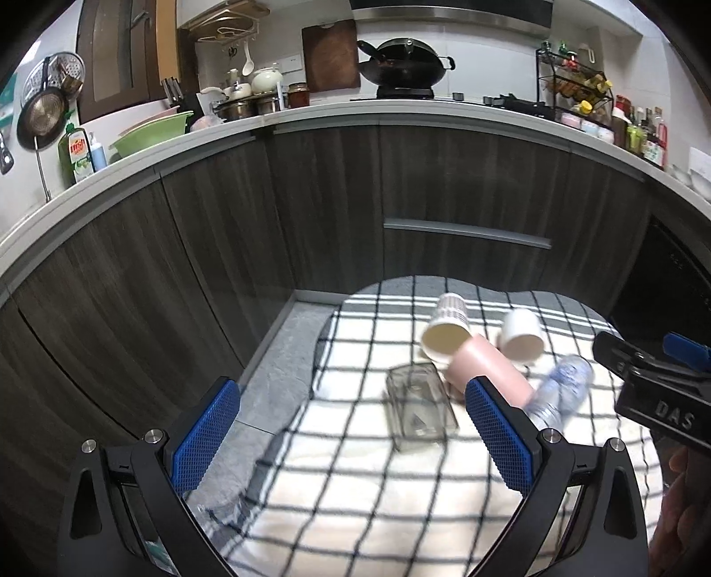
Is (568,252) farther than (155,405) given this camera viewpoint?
Yes

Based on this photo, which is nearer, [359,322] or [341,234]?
[359,322]

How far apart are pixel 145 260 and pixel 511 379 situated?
2.171 ft

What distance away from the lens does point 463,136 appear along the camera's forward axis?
62.2cm

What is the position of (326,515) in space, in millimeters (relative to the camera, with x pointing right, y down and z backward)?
(-27, 228, -222)

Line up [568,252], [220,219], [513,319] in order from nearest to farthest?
[513,319]
[220,219]
[568,252]

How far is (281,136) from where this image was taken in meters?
0.75

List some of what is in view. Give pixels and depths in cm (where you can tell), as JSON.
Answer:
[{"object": "printed glass", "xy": [562, 391]}, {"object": "pink cup", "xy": [484, 368], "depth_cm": 28.5}, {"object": "cloth", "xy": [355, 488], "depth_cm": 24.7}, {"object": "crowded kitchen counter", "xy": [400, 108], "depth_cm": 60.2}, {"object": "ribbed cup", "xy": [446, 328], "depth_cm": 34.0}, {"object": "square clear glass", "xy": [420, 406]}]

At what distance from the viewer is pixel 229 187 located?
0.67 m

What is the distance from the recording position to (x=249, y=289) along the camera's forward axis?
848mm

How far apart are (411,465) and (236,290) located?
2.306ft

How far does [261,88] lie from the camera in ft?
3.09

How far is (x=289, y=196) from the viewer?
2.953 ft

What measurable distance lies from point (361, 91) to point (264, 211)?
2.595ft

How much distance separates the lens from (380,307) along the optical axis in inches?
18.62

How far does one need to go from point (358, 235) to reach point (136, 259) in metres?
0.71

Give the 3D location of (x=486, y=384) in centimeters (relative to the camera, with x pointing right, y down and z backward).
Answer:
(5.4, 3.4, -9.6)

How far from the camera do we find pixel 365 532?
205mm
